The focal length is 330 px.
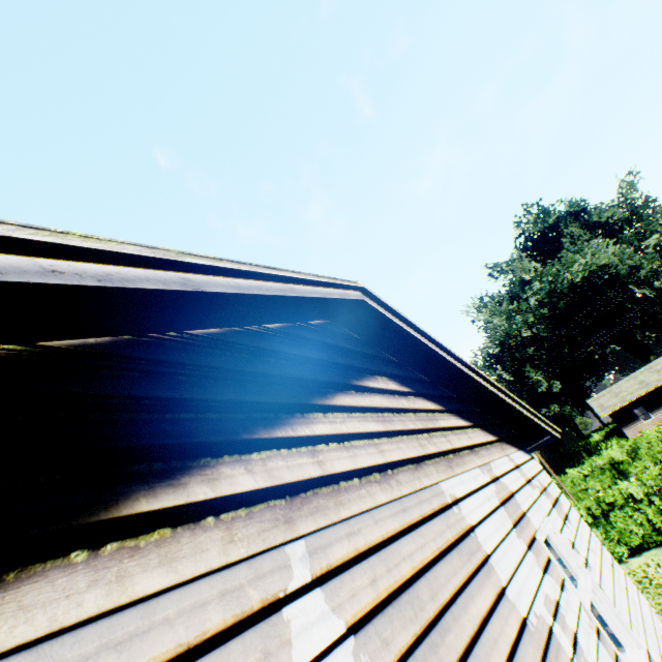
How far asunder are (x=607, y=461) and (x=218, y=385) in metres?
33.8

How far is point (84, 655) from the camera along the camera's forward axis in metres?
1.02

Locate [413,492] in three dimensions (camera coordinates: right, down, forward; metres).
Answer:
(0.72, 1.41, 2.88)

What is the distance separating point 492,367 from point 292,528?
66.1m

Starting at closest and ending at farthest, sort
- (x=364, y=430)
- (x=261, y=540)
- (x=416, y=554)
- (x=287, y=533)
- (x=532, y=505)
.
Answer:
(x=261, y=540), (x=287, y=533), (x=416, y=554), (x=364, y=430), (x=532, y=505)

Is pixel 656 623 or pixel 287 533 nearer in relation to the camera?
pixel 287 533

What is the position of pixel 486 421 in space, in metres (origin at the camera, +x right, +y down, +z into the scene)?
(2.90, 1.68, 6.16)

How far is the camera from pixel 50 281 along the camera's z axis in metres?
1.21

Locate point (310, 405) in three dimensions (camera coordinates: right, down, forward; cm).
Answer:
(-16, 61, 271)

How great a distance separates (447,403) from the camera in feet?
17.2

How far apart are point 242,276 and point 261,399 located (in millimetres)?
867

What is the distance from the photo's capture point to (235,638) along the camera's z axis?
1.32 m

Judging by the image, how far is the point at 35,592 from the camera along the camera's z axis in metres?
1.04

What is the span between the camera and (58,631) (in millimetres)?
1021

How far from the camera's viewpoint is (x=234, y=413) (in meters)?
2.10

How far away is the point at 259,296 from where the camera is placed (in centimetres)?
228

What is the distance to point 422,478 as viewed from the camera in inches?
124

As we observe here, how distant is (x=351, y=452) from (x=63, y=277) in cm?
218

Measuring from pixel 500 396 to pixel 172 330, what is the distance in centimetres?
565

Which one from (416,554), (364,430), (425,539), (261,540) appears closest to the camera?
(261,540)

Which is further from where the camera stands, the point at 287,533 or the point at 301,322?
the point at 301,322

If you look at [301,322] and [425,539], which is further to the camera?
[301,322]

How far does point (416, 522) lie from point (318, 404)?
1206 mm
